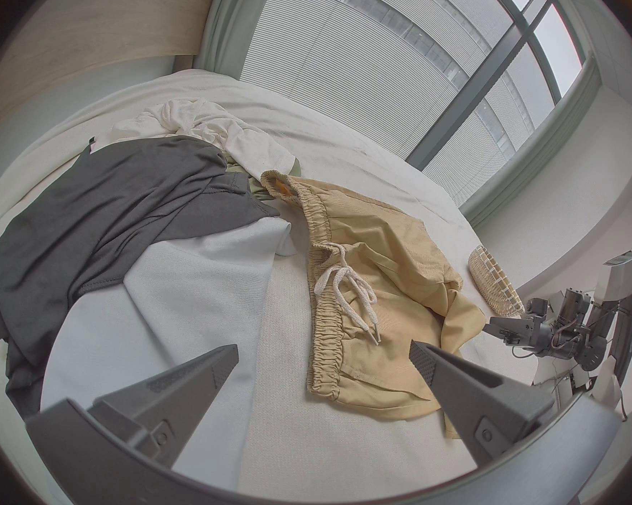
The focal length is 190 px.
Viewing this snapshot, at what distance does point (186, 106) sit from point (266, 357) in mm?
375

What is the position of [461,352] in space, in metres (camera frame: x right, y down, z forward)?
(0.272, 0.189, 0.265)

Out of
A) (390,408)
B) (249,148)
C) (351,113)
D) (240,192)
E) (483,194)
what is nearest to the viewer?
(390,408)

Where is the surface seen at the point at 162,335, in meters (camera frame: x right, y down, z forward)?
(-0.111, 0.060, 0.104)

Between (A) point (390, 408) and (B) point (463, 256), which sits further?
(B) point (463, 256)

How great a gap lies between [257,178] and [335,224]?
13.7cm

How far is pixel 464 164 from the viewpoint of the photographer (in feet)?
3.871

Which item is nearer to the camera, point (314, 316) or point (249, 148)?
point (314, 316)

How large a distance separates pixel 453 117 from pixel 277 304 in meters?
1.586

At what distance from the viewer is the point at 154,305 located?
109mm

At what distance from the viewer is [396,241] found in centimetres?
25.7

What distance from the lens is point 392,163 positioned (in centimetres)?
84.8

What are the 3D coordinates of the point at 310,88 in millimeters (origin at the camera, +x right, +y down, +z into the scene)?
(-35, -975, 882)

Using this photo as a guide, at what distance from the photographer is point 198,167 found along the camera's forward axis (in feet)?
0.594

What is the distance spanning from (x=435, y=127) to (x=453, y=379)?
5.334 ft

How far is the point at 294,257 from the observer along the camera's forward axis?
0.771 feet

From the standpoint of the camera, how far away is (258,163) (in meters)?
0.269

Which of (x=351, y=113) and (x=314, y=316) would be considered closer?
(x=314, y=316)

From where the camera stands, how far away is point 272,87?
85.1cm

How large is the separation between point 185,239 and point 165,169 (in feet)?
0.284

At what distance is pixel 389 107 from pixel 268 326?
55.89 inches

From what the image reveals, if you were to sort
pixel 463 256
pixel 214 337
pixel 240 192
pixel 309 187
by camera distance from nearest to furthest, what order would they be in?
pixel 214 337 < pixel 240 192 < pixel 309 187 < pixel 463 256

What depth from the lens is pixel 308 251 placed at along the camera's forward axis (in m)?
0.251
